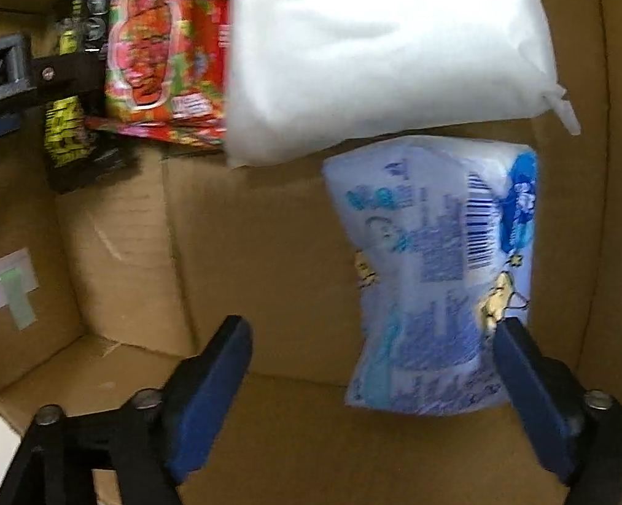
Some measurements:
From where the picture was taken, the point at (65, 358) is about 22.4 centimeters away.
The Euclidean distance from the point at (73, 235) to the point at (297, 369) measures 17.4 centimeters.
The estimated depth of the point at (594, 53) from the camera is 9.9 centimeters.
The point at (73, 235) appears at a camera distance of 22.5 centimeters.
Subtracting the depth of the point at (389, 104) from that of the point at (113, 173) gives 10.8 centimeters.
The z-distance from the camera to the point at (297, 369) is 19.2 centimeters.
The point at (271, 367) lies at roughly 19.8 centimeters from the camera.
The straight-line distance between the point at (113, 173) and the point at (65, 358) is 13.9 centimeters.
